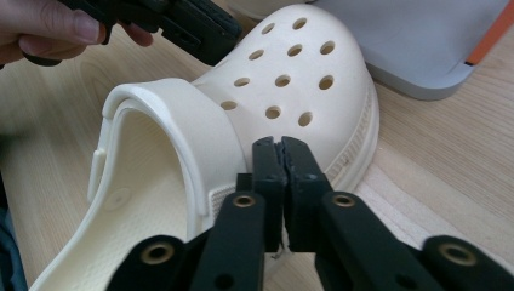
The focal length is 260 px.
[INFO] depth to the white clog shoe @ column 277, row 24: 153 millimeters
